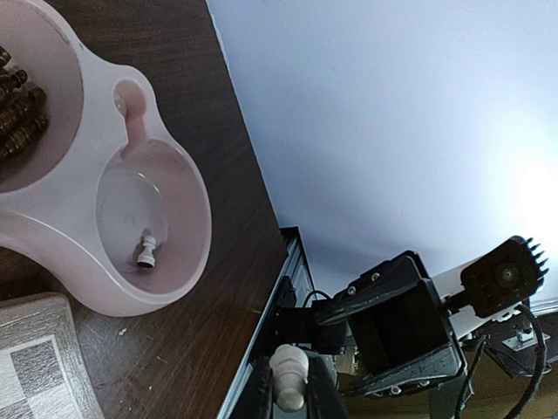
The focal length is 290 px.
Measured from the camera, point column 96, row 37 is 0.199 metres away.
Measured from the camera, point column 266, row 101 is 0.510 metres away.
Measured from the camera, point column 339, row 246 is 0.638 metres away.
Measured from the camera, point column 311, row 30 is 0.428 metres away.
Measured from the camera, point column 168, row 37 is 0.299 metres away.
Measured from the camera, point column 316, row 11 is 0.410 metres away.
